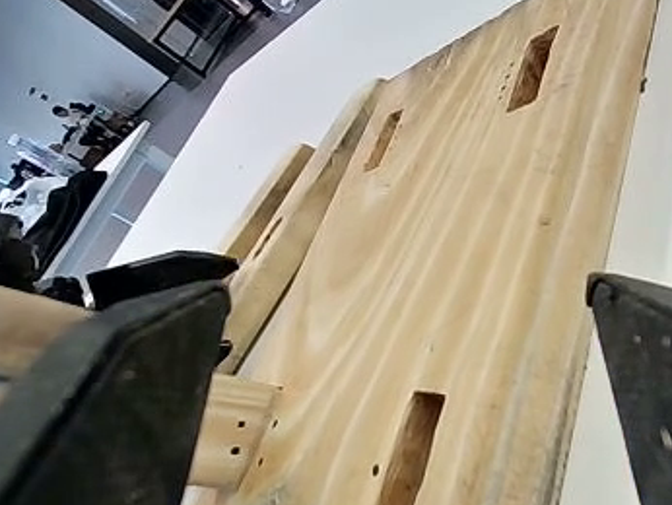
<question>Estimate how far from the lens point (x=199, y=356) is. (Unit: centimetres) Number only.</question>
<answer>9.3</answer>
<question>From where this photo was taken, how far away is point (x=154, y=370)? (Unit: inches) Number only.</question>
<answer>3.1</answer>
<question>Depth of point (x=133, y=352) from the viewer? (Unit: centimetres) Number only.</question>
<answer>7.6</answer>
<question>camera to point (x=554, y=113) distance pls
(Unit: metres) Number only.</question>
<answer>0.180</answer>
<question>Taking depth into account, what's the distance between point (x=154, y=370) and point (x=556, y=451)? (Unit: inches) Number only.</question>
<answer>3.9</answer>
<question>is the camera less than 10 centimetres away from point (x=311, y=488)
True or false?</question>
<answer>false</answer>
